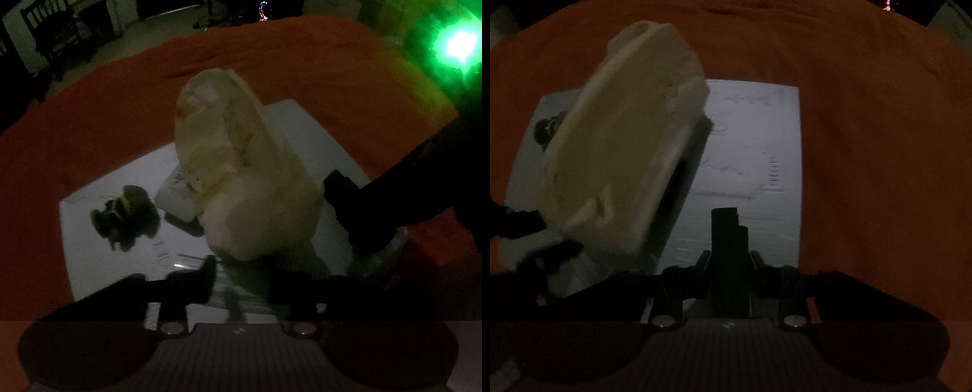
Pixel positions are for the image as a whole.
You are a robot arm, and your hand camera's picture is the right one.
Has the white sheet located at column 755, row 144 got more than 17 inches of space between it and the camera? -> No.
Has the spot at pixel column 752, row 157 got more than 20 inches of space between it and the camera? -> No.
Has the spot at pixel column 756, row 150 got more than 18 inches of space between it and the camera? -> No.
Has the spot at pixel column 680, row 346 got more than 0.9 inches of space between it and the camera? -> Yes.
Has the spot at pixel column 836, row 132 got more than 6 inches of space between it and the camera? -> Yes.
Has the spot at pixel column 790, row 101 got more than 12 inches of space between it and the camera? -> No.
